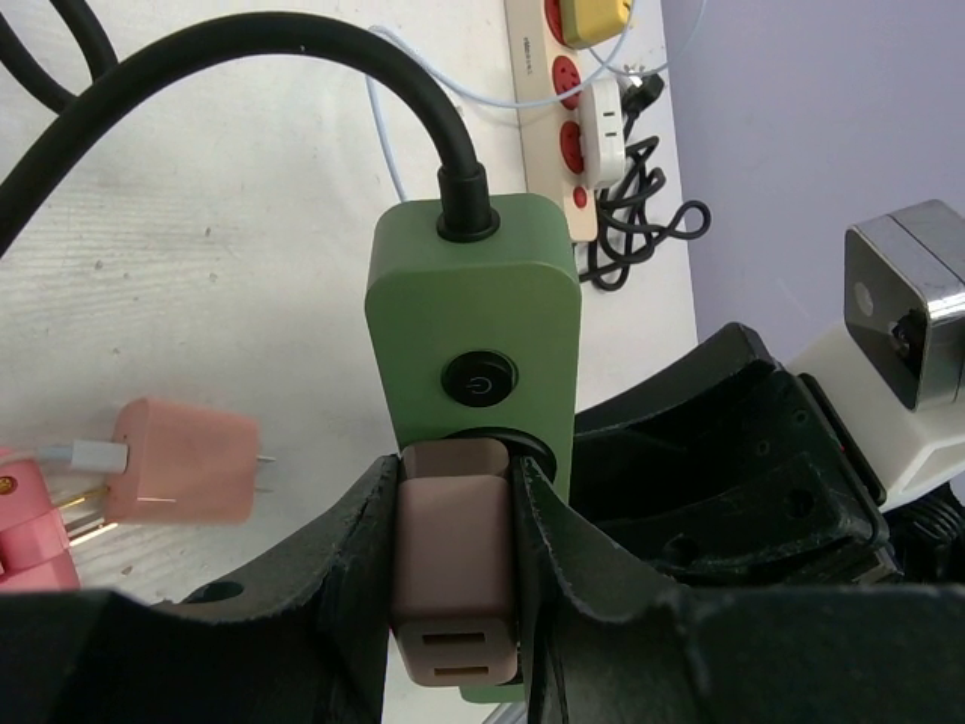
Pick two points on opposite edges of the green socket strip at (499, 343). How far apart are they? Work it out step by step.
Real span ≈ 4.5 cm
Opposite edges: (370, 337), (578, 348)
Apparent span = √((578 - 370)² + (348 - 337)²) = 208 px
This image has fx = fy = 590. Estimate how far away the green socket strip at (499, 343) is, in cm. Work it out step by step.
Distance from the camera = focal length · real span / apparent span = 590 · 4.5 / 208 = 12.8 cm
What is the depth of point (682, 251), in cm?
65.9
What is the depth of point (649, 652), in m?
0.036
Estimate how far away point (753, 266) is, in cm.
68.3
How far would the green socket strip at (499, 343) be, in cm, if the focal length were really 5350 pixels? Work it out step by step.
Distance from the camera = focal length · real span / apparent span = 5350 · 4.5 / 208 = 115.7 cm
